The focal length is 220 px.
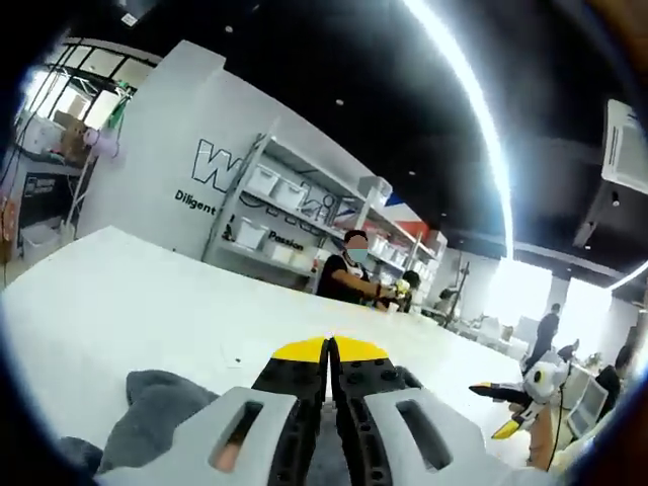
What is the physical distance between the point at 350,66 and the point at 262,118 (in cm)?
125.6

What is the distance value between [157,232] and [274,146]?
1614 mm

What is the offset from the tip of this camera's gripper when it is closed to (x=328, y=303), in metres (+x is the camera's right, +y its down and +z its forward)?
(0.007, 0.264, 0.969)

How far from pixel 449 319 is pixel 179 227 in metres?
3.114

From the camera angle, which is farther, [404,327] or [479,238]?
[479,238]

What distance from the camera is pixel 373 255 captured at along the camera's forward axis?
11.172 ft

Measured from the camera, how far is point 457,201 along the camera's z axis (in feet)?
11.522

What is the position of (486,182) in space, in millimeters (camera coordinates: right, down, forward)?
(2485, -942, 2590)

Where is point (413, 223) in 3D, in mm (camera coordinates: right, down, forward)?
(2040, -469, 4814)

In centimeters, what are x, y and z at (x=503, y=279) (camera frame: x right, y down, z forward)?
(479.3, 100.7, 432.9)

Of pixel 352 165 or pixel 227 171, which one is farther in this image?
pixel 352 165

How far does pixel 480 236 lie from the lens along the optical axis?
4.412 metres

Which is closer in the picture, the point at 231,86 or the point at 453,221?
the point at 231,86

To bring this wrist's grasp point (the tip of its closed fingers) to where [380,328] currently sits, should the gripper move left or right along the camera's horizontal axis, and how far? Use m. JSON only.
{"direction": "right", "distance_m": 0.255}

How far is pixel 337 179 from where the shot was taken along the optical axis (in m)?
2.440

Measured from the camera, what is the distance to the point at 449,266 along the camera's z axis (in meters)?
5.449

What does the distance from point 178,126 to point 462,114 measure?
3.135 meters

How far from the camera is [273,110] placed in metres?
2.333

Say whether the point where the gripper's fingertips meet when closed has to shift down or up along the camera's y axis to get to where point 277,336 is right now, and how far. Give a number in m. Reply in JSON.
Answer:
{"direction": "down", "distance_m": 0.185}

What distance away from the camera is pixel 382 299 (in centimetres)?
146.9

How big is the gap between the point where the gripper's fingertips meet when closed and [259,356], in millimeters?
325

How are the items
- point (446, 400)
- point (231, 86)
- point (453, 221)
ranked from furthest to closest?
point (453, 221) → point (231, 86) → point (446, 400)

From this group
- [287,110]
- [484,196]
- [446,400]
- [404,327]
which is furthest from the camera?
[484,196]

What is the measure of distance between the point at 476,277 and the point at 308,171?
18.193 ft

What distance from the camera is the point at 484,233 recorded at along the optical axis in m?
4.144

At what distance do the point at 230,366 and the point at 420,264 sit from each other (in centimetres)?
439.8

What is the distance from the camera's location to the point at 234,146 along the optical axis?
2.183 meters
